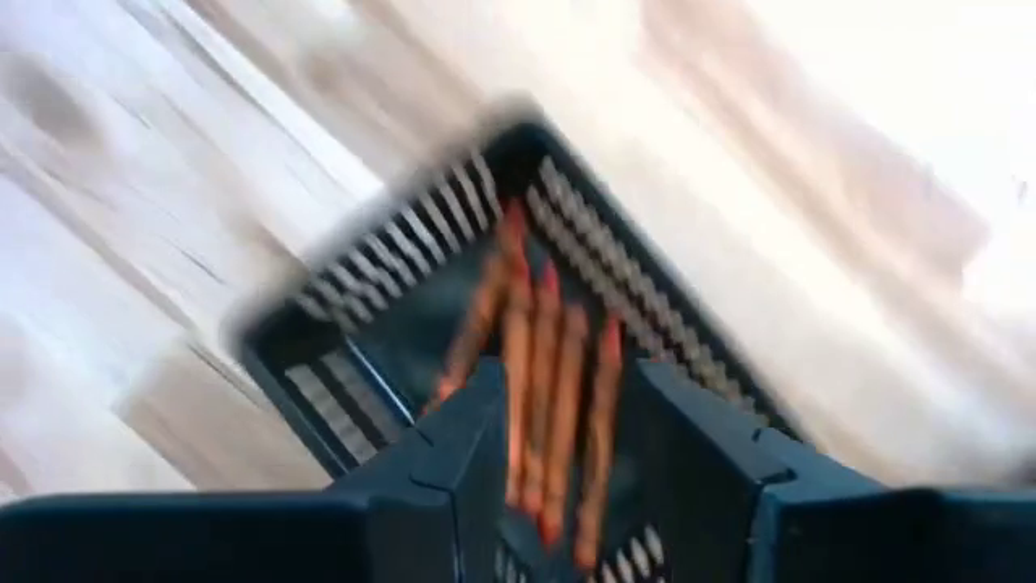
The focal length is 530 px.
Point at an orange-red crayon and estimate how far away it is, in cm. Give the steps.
Location: (573, 340)
Endpoints: (550, 545), (577, 305)
Span in the image = √((577 − 550)² + (545 − 305)²) = 242 px
Real span ≈ 8.9 cm
Distance from the camera = focal length × real span ÷ span in the image = 530 × 8.9 ÷ 242 = 19.5 cm
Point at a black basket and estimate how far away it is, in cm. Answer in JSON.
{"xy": [343, 348], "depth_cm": 19.4}
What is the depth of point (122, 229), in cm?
20.1
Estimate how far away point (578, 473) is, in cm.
19.8
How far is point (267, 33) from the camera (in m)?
0.209
